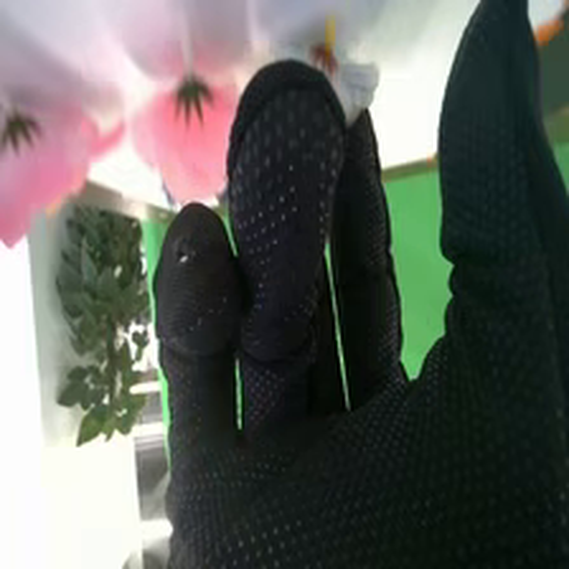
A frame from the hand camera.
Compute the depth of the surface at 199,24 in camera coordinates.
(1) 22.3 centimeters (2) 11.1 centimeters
2
